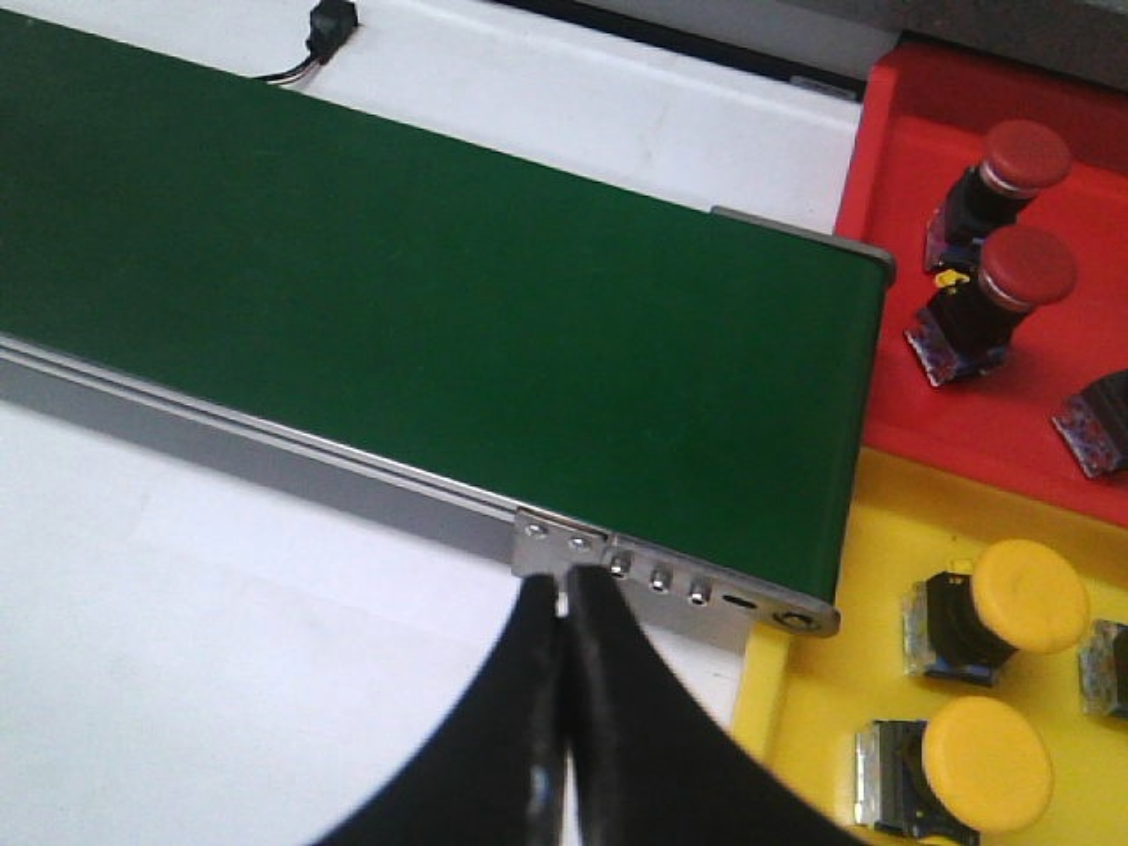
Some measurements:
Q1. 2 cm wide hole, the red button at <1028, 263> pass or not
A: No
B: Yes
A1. A

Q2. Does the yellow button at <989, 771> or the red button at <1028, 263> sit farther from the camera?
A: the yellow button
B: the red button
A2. B

